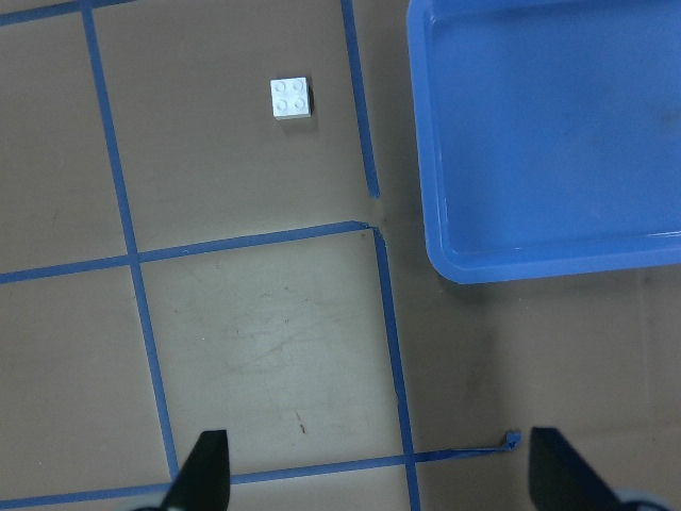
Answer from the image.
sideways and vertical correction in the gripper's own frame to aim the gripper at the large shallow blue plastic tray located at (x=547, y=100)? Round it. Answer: Right: 17 centimeters / up: 17 centimeters
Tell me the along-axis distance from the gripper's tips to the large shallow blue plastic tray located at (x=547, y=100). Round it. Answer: 31 centimeters
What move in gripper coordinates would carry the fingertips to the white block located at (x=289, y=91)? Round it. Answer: Left: 6 centimeters / up: 18 centimeters / forward: 31 centimeters
